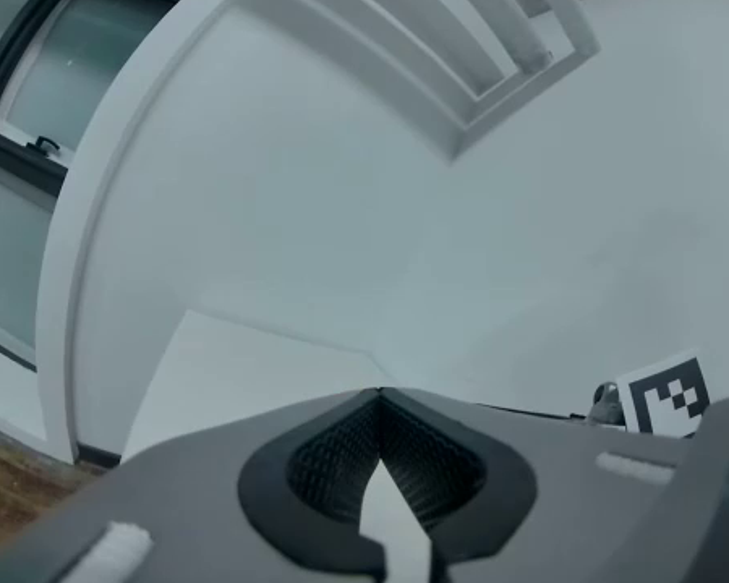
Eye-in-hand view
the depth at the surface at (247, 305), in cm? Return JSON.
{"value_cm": 67.1}
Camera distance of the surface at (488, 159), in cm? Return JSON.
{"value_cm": 72.4}
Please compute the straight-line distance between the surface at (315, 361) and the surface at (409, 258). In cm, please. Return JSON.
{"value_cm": 49.1}
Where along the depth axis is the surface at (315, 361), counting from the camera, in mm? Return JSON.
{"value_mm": 678}
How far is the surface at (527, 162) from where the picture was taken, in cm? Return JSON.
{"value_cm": 58.9}
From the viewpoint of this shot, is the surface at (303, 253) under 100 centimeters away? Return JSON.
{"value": true}
